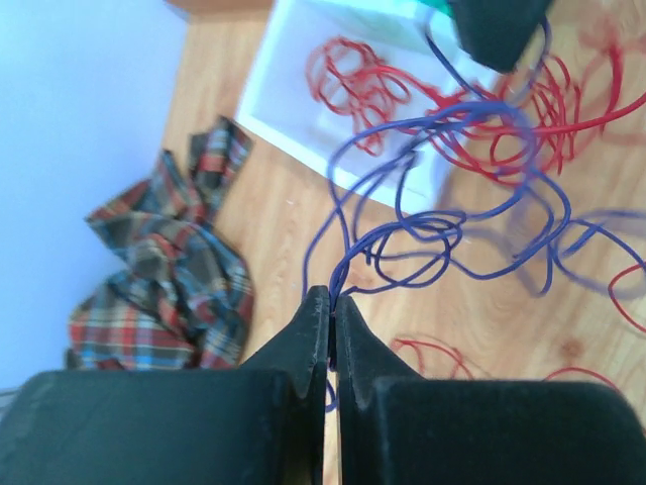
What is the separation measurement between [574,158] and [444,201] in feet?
0.296

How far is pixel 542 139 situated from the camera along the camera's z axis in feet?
0.901

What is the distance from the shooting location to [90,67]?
0.557 metres

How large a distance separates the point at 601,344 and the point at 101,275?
63.9 centimetres

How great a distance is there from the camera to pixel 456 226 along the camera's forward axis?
306mm

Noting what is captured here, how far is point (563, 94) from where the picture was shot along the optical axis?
269mm

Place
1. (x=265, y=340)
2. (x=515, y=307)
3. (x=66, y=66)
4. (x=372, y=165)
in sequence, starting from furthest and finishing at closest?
(x=66, y=66), (x=265, y=340), (x=372, y=165), (x=515, y=307)

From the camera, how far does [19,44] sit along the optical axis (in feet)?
1.652

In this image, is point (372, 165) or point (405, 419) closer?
point (405, 419)

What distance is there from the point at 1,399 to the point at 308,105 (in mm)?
581

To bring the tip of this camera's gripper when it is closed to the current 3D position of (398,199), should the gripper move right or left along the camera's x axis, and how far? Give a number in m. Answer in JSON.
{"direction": "right", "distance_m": 0.047}

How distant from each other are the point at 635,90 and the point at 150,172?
596 mm

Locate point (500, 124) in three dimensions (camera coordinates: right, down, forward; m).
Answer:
(0.122, -0.081, 0.295)

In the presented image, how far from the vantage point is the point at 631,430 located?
3.2cm

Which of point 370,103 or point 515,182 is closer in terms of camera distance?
point 515,182

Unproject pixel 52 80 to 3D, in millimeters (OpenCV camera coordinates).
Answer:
(-328, -197, 536)

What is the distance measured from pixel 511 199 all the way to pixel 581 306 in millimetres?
78

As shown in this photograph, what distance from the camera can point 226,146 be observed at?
50.8 centimetres

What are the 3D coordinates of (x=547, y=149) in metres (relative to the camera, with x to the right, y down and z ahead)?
(0.143, -0.060, 0.273)

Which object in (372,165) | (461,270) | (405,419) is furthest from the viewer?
(372,165)

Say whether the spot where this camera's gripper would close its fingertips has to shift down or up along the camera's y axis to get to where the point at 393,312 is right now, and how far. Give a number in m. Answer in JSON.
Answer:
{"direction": "down", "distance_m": 0.036}

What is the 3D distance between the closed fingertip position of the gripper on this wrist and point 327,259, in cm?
25.2

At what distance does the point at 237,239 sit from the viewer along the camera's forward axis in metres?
0.498

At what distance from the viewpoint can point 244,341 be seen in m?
0.472

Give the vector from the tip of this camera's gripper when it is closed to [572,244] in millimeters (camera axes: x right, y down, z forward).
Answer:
(149, -19, 111)

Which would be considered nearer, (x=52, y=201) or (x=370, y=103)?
(x=370, y=103)

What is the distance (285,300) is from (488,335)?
208mm
